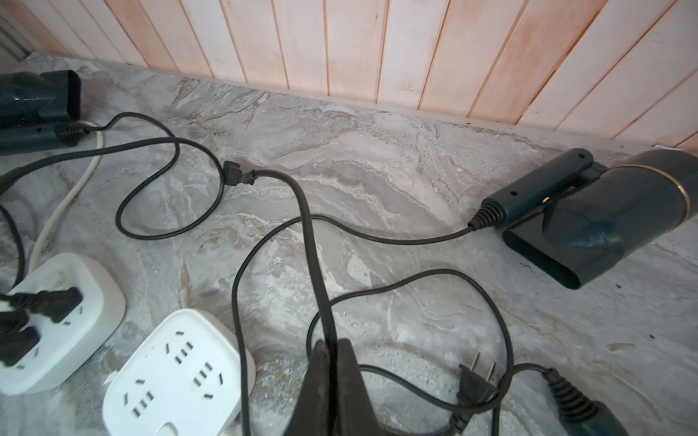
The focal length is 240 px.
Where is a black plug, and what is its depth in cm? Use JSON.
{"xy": [476, 391], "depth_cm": 19.9}
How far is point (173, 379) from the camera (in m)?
0.201
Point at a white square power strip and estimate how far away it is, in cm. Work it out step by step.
Location: (173, 392)
Endpoints: (118, 372), (240, 372)
Apparent size = 240 - 118 = 122 px
Physical size ≈ 10.5 cm
Depth = focal length * physical size / apparent size = 240 * 10.5 / 122 = 20.7 cm
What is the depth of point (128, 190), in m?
0.321
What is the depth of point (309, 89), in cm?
39.5
